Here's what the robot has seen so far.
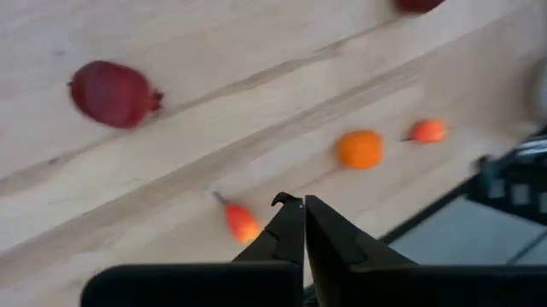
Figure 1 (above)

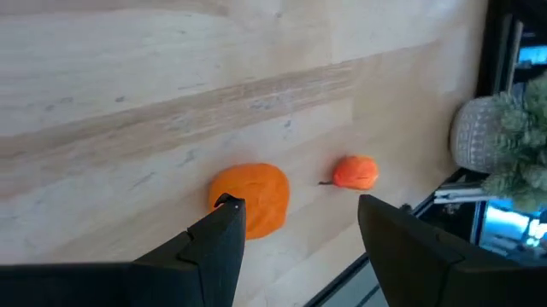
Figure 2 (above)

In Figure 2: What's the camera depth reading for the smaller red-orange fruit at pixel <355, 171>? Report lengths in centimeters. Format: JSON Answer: {"result_cm": 20.1}
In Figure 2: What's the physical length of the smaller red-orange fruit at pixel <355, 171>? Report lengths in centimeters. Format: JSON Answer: {"result_cm": 3.5}
